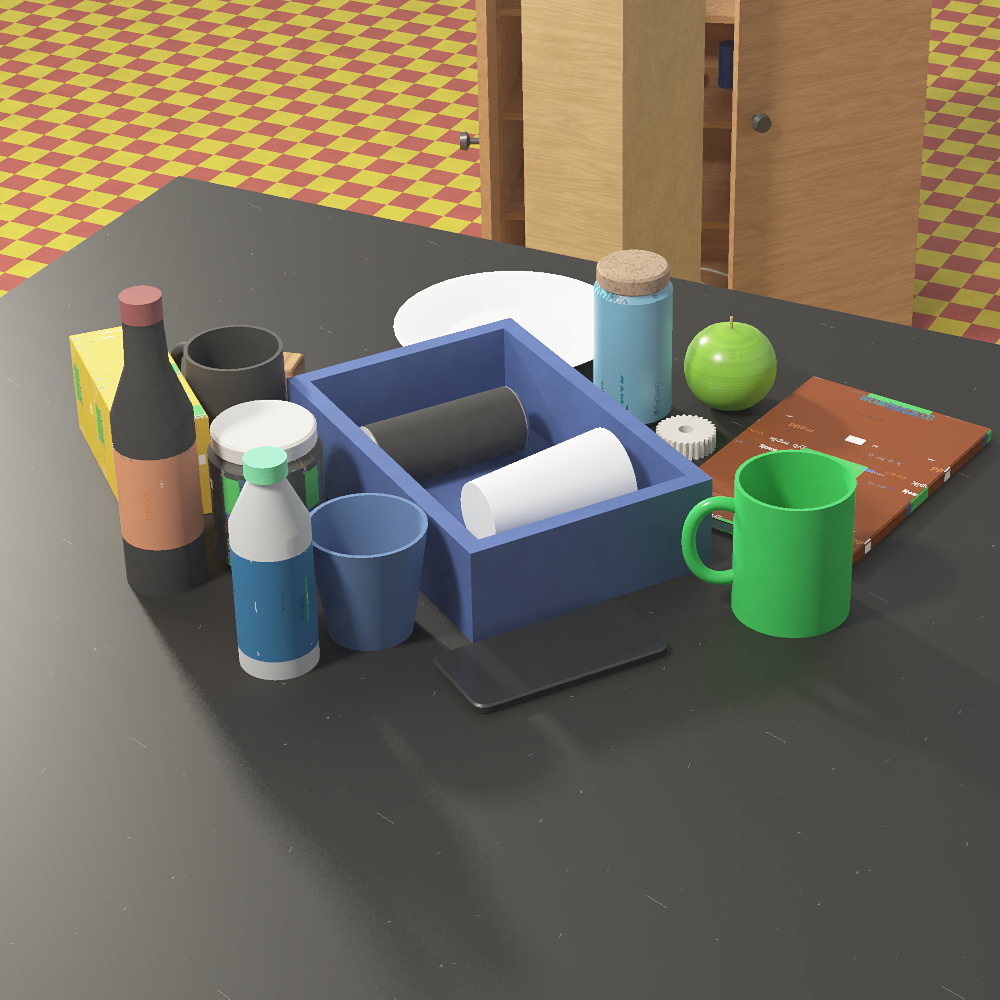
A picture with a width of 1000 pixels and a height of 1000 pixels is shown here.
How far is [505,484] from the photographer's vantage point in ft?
6.548

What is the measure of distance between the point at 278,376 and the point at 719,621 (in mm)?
408

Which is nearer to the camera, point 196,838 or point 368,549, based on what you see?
point 196,838

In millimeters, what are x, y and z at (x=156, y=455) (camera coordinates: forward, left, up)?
(1941, 244, 32)

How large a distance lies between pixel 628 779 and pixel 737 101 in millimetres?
2210

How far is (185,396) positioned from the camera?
1.949 m

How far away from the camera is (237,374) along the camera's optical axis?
6.862 feet

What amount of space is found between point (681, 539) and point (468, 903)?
40.4cm

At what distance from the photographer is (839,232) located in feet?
13.274

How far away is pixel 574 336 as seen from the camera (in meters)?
2.333

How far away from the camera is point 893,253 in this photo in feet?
13.470

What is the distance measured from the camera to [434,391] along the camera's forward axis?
2188mm

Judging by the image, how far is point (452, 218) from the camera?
4.609 metres

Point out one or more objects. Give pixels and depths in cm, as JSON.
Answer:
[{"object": "phone", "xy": [549, 656], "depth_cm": 191.0}, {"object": "gear", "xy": [689, 435], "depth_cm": 215.9}]

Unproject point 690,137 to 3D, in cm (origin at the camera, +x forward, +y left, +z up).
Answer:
(362.2, -25.2, 48.0)

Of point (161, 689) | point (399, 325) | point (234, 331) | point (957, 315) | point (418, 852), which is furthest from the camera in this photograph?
point (957, 315)

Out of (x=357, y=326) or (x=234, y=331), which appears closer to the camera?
(x=234, y=331)

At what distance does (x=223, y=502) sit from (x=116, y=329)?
0.254m
